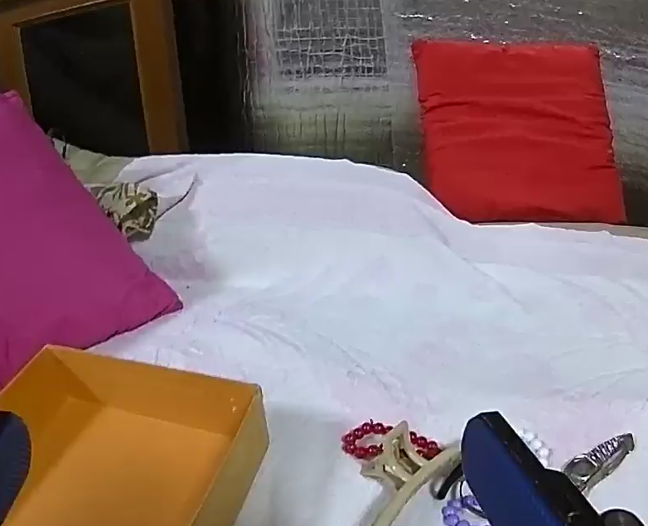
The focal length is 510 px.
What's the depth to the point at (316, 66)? 1038 millimetres.
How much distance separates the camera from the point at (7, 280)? 412 millimetres.
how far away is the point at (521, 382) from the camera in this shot 422 millimetres.
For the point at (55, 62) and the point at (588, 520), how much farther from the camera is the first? 797 millimetres.
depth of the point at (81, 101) 910 millimetres.
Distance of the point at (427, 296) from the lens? 564 millimetres.
